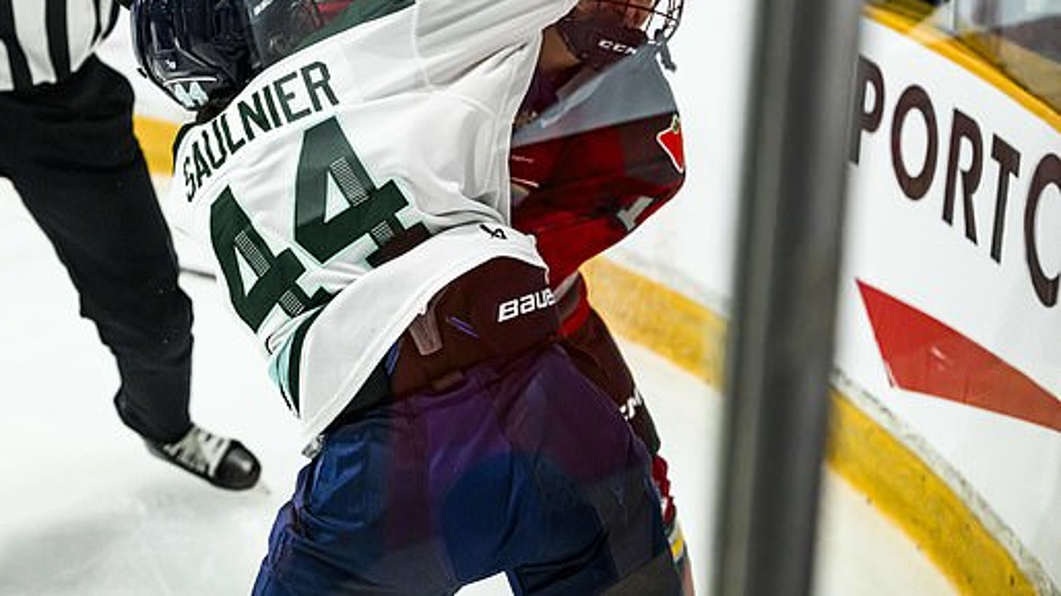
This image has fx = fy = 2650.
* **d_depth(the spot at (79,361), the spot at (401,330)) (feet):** 3
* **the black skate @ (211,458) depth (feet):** 15
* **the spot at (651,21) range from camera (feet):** 13
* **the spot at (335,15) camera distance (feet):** 13
